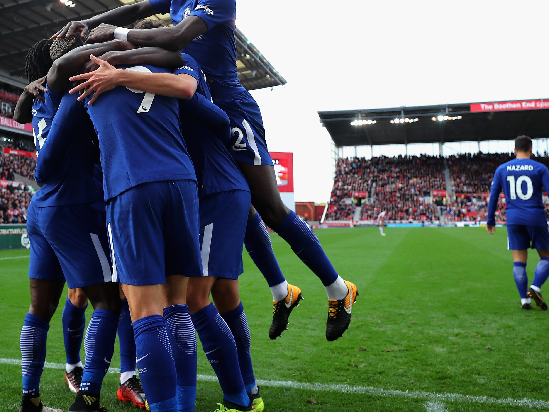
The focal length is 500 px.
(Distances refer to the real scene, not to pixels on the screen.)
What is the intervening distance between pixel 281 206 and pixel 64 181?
1.21 meters

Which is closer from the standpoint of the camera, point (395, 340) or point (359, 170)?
point (395, 340)

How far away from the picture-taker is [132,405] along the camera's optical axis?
2.92m

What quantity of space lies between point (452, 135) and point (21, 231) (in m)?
41.2

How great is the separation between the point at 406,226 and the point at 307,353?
40553 mm

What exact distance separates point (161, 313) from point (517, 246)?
477cm

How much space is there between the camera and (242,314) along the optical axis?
9.22ft

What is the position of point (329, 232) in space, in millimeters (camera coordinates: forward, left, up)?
(32986, -3674, -1726)

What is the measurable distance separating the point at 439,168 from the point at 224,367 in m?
50.2

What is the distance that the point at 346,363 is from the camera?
11.6 feet

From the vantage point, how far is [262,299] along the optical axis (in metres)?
6.62

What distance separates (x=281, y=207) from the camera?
2.97m

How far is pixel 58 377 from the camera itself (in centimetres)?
332

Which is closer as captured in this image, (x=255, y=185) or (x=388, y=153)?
(x=255, y=185)

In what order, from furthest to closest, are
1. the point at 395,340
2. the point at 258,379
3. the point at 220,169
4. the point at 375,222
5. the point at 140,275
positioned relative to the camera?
the point at 375,222, the point at 395,340, the point at 258,379, the point at 220,169, the point at 140,275

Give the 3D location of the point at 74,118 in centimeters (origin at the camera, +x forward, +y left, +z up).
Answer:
(233, 94, 42)

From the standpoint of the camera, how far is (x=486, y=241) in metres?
19.3

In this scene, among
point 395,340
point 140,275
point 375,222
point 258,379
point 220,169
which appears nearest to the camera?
point 140,275

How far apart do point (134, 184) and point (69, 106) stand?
61cm

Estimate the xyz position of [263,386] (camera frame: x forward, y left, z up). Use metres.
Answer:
(3.09, 0.07, -1.10)

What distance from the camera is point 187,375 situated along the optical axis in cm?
216

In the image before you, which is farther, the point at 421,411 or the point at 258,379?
the point at 258,379

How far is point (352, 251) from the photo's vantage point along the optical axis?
15.3m
